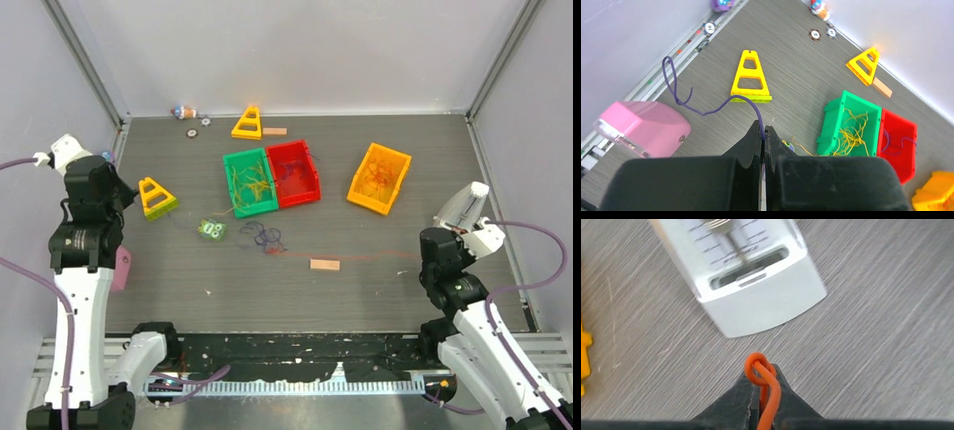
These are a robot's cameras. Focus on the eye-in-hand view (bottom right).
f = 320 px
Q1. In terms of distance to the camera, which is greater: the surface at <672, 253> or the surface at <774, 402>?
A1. My answer is the surface at <672, 253>.

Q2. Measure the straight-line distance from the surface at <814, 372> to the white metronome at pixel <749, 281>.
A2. About 8.9 centimeters.

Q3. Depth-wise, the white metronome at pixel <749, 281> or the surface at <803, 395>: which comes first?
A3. It looks like the white metronome at pixel <749, 281> is nearer.

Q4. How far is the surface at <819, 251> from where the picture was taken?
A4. Around 27.8 centimeters.

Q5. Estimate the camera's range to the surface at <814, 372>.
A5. It's 24.9 centimeters away.

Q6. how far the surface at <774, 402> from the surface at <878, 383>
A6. It's about 16.2 centimeters.

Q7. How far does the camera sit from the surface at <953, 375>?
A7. About 22.5 centimeters.

